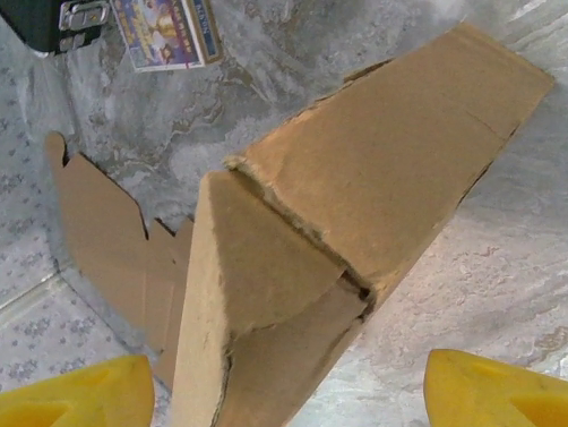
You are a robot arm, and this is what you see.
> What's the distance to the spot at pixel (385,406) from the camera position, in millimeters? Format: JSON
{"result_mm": 418}
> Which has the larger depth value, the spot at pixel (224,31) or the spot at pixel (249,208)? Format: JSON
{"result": "spot at pixel (224,31)"}
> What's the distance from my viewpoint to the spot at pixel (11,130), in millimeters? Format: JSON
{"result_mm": 652}
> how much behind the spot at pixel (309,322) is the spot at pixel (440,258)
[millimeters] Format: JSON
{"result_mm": 186}
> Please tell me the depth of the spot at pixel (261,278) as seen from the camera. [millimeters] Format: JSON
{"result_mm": 98}
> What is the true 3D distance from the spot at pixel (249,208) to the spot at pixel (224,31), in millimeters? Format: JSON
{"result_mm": 232}
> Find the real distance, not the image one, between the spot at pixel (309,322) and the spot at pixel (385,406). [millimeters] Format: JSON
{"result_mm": 364}
